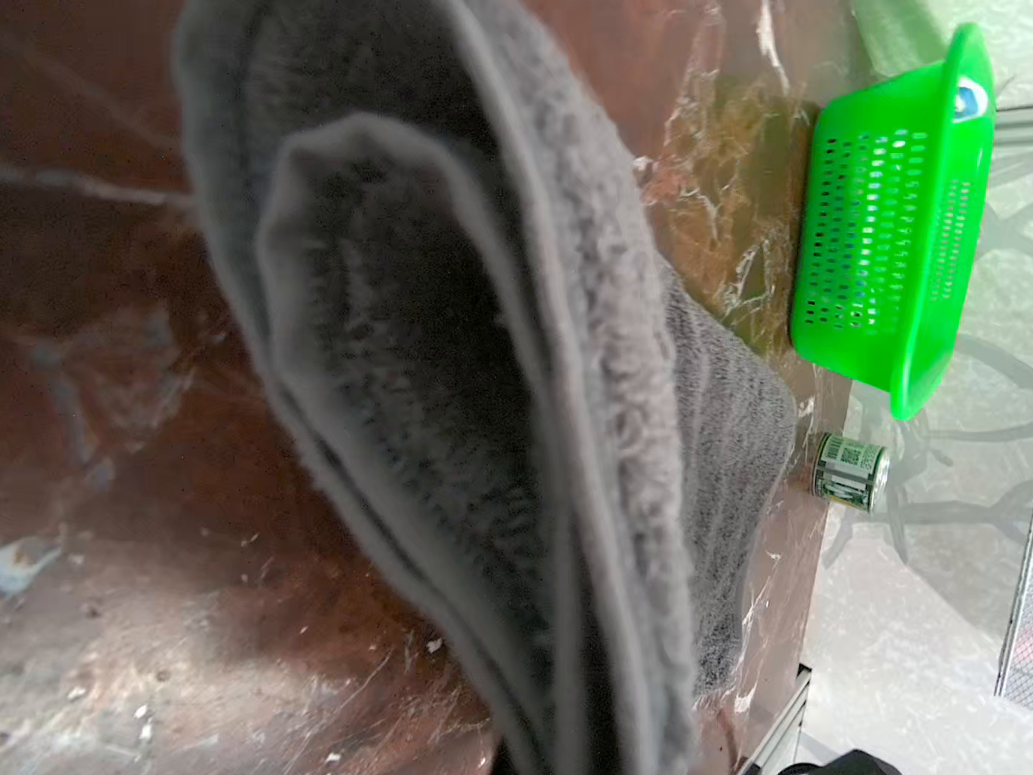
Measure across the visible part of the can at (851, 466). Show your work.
Physical span ≈ 6.7 cm
Endpoints: (842, 503), (858, 442)
Span in pixels = √((858 - 842)² + (503 - 442)²) = 63 px
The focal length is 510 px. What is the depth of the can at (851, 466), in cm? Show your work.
Distance from the camera = focal length · physical span / span in pixels = 510 · 6.7 / 63 = 54.2 cm
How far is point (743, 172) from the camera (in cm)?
32.9
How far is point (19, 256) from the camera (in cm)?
9.9
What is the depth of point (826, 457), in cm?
58.5
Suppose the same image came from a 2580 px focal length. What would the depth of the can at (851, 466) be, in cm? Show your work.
Distance from the camera = focal length · physical span / span in pixels = 2580 · 6.7 / 63 = 274.4 cm
